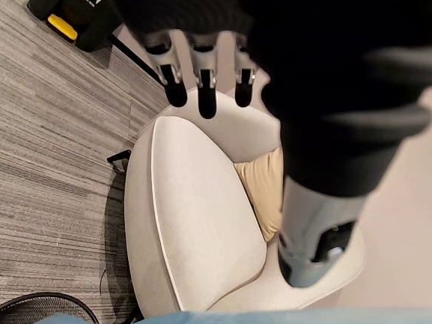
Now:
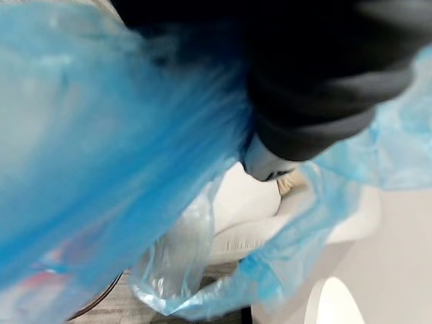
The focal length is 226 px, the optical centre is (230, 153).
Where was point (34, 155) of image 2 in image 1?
out of view
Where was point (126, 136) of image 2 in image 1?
out of view
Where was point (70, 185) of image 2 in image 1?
out of view
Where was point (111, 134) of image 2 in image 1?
out of view
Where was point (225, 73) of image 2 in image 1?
out of view
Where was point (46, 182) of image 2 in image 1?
out of view
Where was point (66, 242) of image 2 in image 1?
out of view
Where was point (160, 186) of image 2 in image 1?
out of view
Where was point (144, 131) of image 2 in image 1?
out of view
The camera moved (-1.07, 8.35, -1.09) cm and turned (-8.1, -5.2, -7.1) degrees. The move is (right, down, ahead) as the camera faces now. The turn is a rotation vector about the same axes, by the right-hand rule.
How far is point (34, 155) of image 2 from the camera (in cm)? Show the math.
Match in image 1: out of view, so can't triangulate
Depth by eye ≈ 15.1 cm
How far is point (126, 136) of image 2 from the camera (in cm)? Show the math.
Match in image 1: out of view, so can't triangulate
Depth by eye ≈ 12.8 cm
